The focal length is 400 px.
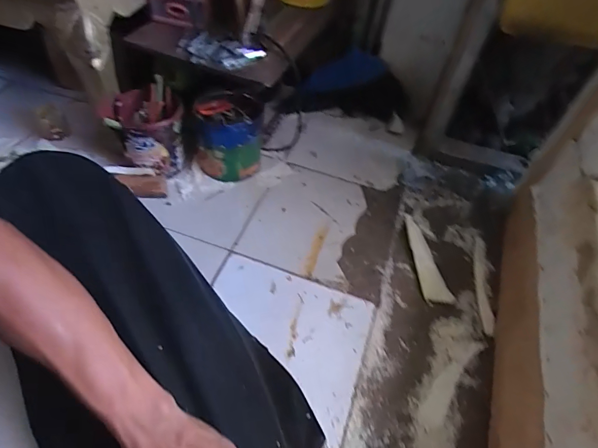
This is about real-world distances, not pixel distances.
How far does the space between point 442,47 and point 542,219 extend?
49.9 cm

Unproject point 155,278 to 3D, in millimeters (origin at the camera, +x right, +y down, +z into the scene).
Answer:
(-207, 80, 563)

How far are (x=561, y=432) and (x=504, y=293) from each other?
1.027 feet

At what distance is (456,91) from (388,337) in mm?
609

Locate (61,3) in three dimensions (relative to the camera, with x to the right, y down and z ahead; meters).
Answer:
(-0.385, -0.357, 0.620)

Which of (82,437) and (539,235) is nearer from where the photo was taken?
(82,437)

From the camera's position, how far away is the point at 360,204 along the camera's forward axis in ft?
2.918

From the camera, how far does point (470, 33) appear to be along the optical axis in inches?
35.60

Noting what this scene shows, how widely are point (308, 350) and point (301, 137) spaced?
562 millimetres

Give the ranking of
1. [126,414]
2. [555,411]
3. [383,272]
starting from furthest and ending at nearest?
[383,272], [555,411], [126,414]

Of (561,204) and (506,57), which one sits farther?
(506,57)

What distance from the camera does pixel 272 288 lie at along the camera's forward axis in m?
0.727

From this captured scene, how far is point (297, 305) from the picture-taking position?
71.0cm

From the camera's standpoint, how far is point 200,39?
29.89 inches

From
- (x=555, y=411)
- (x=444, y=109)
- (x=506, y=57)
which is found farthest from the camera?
(x=444, y=109)

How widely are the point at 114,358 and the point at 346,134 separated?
33.26 inches

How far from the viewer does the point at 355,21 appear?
1.063m

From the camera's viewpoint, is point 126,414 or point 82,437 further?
point 82,437

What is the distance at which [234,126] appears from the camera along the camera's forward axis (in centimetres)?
78.8

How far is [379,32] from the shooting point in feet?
3.479

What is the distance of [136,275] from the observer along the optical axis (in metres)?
0.563

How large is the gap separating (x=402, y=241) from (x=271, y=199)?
0.961 ft

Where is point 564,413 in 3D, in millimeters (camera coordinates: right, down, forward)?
(288, 207, 450)
